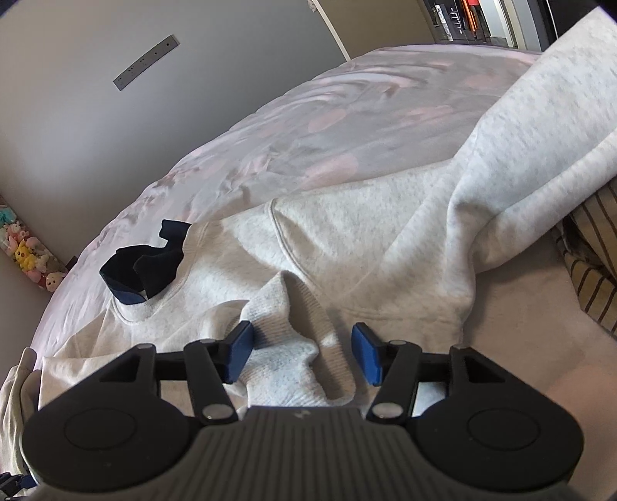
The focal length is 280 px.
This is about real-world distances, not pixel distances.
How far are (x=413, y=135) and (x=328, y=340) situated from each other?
0.866 ft

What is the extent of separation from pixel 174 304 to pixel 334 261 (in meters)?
0.188

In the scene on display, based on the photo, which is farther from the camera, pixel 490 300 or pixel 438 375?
pixel 490 300

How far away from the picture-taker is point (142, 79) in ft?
4.058

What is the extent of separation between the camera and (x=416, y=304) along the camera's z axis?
15.8 centimetres

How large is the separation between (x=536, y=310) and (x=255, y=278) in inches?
8.51

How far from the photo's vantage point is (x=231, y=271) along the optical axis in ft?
0.883

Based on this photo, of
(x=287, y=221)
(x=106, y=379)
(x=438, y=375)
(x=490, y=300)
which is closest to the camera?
(x=106, y=379)

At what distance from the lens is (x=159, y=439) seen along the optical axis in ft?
0.146

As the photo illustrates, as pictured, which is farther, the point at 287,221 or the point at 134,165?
the point at 134,165

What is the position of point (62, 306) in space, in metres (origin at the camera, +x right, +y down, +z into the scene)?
(-0.717, 0.138, 0.634)

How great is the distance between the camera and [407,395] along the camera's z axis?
6.4 cm

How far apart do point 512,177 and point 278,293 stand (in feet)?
0.425

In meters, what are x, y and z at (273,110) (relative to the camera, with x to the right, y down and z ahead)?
(-0.082, -0.415, 0.723)

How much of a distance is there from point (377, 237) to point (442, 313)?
0.088m

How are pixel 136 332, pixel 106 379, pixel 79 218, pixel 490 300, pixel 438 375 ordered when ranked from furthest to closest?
pixel 79 218
pixel 136 332
pixel 490 300
pixel 438 375
pixel 106 379

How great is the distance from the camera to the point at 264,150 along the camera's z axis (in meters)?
0.486

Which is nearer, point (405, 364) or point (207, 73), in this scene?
point (405, 364)

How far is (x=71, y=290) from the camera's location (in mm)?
678

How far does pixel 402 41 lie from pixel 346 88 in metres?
1.364

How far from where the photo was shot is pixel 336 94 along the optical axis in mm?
548

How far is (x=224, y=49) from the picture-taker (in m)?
1.268

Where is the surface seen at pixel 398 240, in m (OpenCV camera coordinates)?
(0.057, -0.012, 0.165)
